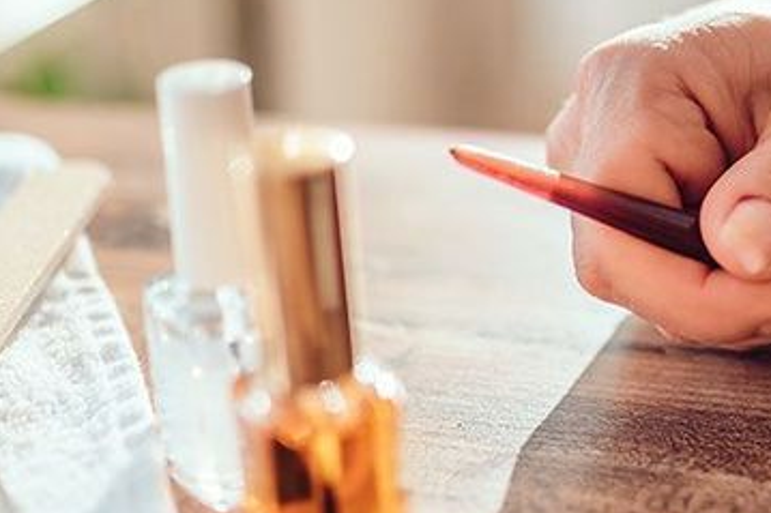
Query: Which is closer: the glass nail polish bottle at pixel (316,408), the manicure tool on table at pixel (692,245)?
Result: The glass nail polish bottle
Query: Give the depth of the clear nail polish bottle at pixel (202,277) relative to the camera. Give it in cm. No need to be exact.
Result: 52 centimetres
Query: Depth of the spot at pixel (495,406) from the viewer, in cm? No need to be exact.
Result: 57 centimetres
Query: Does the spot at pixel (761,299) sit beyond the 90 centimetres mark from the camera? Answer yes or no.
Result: No
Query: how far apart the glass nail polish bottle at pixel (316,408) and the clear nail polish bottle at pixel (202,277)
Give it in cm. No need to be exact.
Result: 5 centimetres
